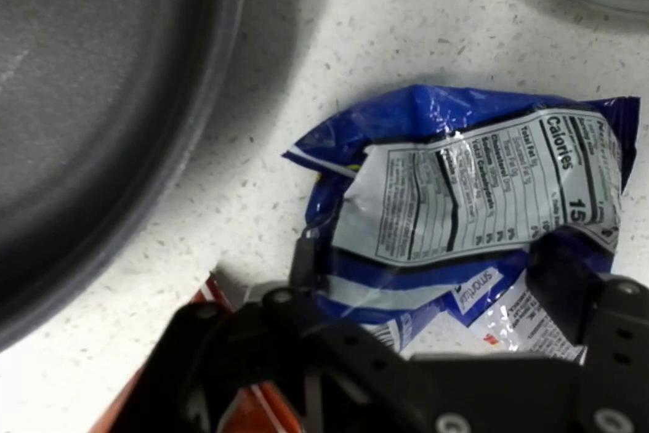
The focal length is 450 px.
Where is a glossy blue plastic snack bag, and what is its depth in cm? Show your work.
Pixel: (466, 199)
Edge pixels: (451, 314), (464, 88)
Apparent span = sqrt((464 - 451)**2 + (314 - 88)**2) = 226 px
Actual span ~ 7.9 cm
Distance from the camera = focal length * actual span / apparent span = 450 * 7.9 / 226 = 15.7 cm
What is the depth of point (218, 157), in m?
0.18
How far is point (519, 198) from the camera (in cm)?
14.9
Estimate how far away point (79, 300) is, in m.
0.18
